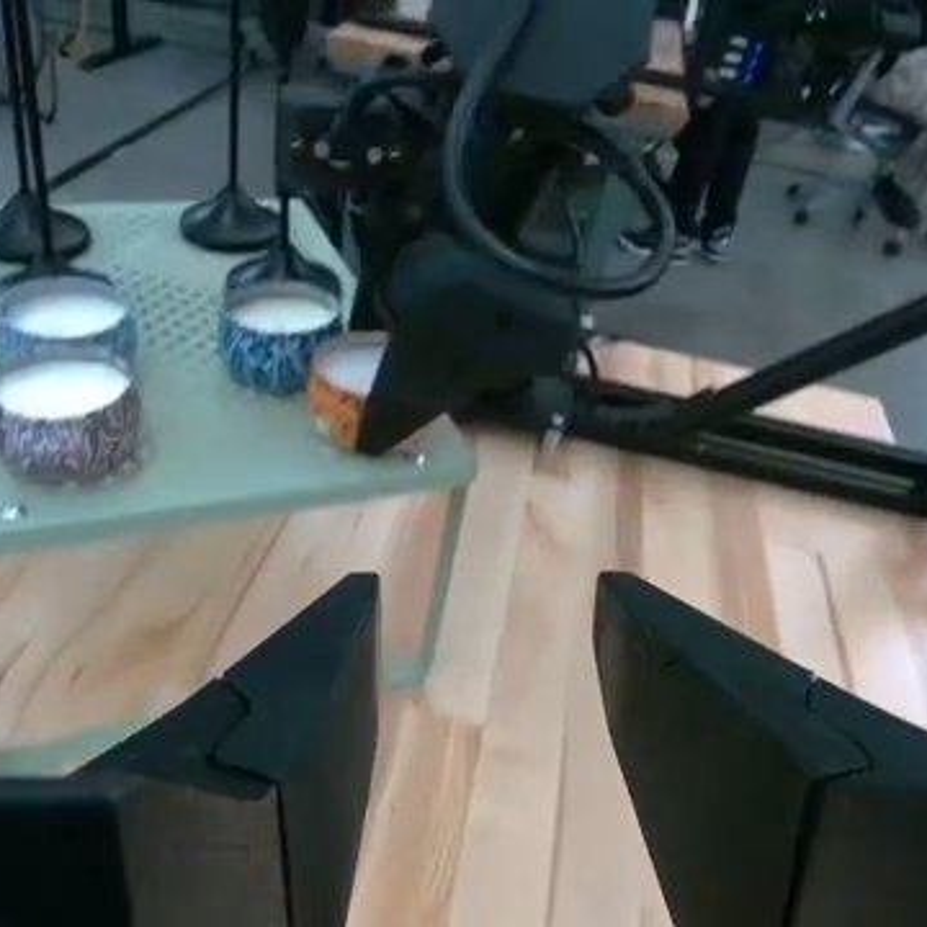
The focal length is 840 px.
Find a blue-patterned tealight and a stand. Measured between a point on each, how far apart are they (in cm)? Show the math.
Blue-patterned tealight: pixel (284, 320), depth: about 40.5 cm
Stand: pixel (225, 222), depth: about 54.2 cm
Offset across the image: about 10.8 cm
Depth offset = 54.2 - 40.5 = 13.7 cm
Total distance = sqrt(offset across the image^2 + depth offset^2) = sqrt(10.8^2 + 13.7^2) = 17.4 cm
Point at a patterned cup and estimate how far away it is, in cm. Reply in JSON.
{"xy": [60, 408], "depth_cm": 32.9}
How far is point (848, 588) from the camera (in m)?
0.605
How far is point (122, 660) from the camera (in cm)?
48.8
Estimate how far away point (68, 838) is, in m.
0.035
